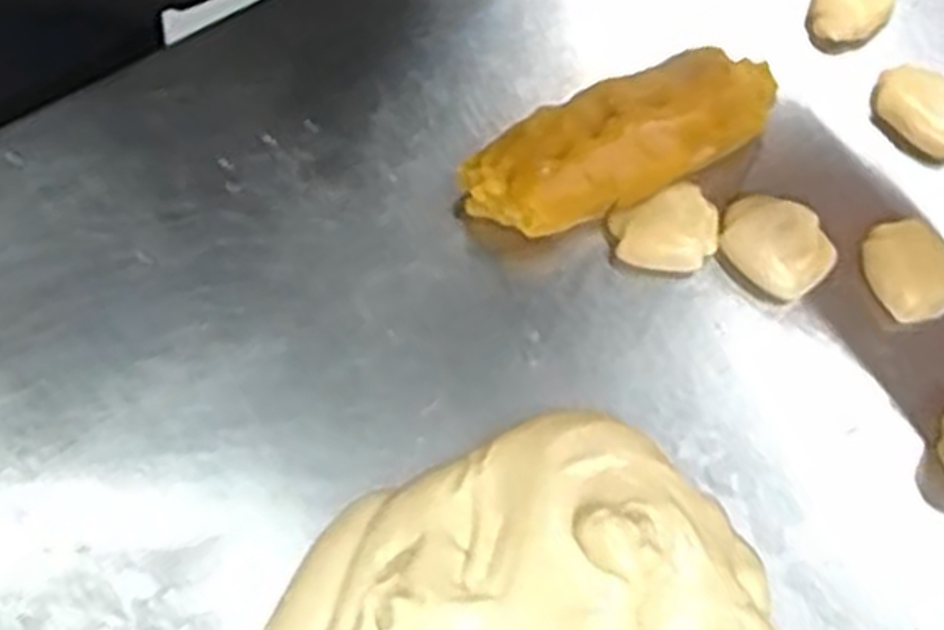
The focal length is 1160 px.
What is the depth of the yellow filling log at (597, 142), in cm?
50.6
